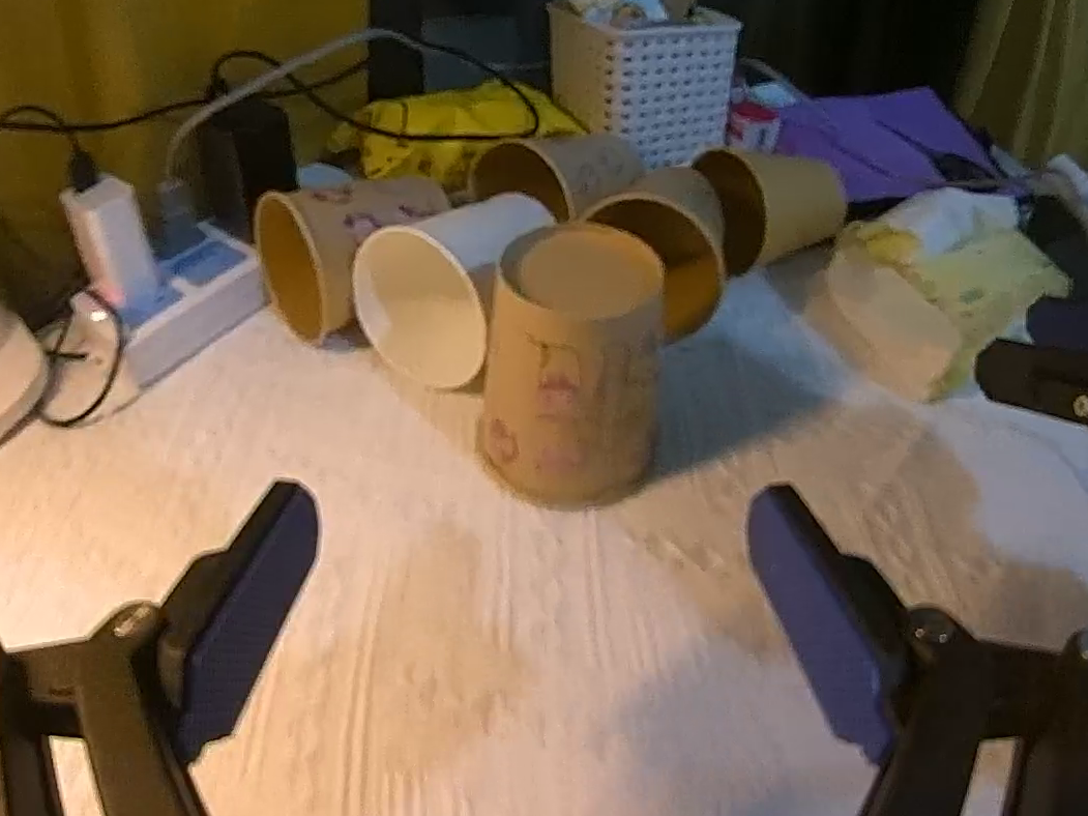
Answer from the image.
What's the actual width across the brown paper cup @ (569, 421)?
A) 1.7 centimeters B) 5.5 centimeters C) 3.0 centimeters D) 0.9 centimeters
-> B) 5.5 centimeters
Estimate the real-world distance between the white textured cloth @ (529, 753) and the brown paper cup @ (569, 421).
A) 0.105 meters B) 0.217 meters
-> A) 0.105 meters
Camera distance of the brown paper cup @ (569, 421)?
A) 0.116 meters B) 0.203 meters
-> B) 0.203 meters
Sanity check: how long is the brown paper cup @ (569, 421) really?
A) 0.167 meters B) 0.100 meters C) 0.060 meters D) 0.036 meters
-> B) 0.100 meters
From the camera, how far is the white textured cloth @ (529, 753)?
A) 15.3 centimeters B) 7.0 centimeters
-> A) 15.3 centimeters
